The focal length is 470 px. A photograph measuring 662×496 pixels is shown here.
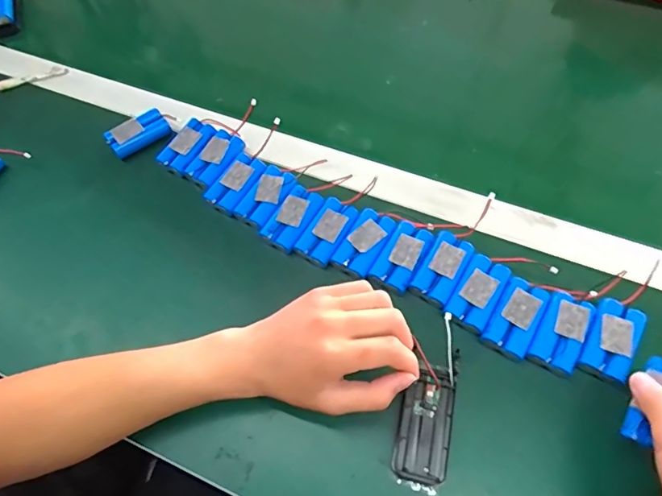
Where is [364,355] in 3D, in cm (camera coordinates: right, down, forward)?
(2.2, 7.2, 31.5)

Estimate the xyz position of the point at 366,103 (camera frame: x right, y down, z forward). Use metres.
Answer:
(0.104, -0.431, 1.413)

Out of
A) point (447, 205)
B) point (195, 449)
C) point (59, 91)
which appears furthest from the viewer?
point (59, 91)

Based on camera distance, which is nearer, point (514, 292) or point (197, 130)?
point (514, 292)

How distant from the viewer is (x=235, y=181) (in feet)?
1.561

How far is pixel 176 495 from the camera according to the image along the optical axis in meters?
0.538

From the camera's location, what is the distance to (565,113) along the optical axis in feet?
4.286

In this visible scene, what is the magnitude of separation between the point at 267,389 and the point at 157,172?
0.947ft

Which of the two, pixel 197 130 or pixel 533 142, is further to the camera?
pixel 533 142

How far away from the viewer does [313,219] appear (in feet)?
1.497

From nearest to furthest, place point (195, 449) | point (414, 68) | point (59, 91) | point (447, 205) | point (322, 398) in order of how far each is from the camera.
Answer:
point (322, 398) → point (195, 449) → point (447, 205) → point (59, 91) → point (414, 68)

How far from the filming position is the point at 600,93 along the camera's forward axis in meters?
1.224

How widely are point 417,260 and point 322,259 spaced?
0.283 ft

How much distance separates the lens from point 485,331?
0.407 m

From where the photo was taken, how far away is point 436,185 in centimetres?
49.6

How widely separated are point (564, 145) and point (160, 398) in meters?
1.338

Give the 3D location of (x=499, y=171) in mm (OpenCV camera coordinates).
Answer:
(497, -226, 1427)

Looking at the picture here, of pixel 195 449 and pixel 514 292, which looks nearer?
pixel 195 449

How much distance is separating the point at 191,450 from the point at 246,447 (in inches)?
1.75

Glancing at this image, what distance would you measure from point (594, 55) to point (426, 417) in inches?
46.20

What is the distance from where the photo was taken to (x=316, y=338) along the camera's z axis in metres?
0.317

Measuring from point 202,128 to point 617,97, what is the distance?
111.9 centimetres

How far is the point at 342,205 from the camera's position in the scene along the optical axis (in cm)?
46.5
